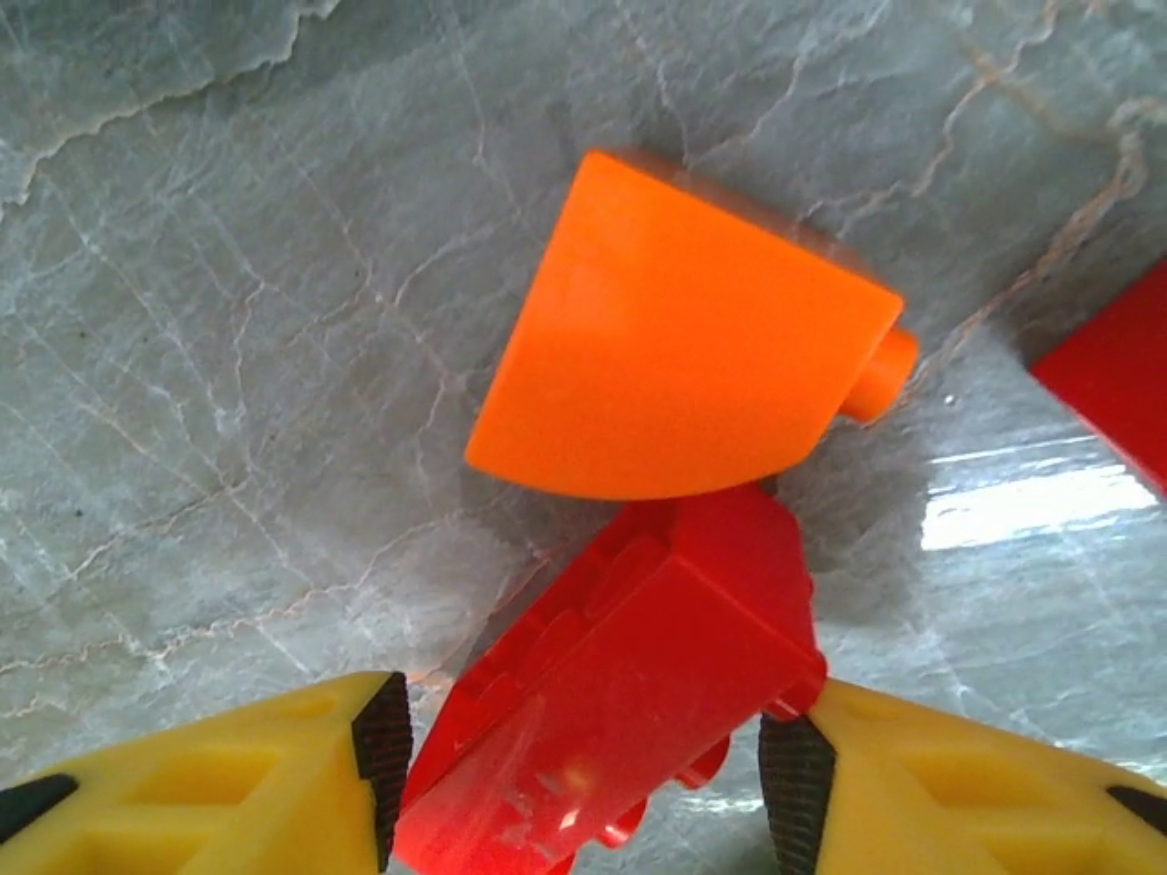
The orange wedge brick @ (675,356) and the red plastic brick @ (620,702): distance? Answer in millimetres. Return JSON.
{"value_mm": 39}
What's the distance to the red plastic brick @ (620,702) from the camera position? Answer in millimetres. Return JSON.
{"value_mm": 78}
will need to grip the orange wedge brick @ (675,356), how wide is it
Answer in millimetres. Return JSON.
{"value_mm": 28}
